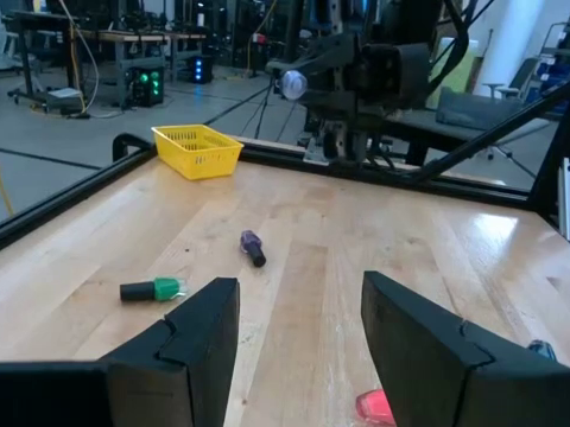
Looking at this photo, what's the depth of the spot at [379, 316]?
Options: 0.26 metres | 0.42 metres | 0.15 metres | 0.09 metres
0.09 metres
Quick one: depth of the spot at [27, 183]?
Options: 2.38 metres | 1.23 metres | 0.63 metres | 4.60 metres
2.38 metres
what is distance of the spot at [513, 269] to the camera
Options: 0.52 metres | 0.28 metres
0.52 metres
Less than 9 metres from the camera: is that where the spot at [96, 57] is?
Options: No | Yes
Yes
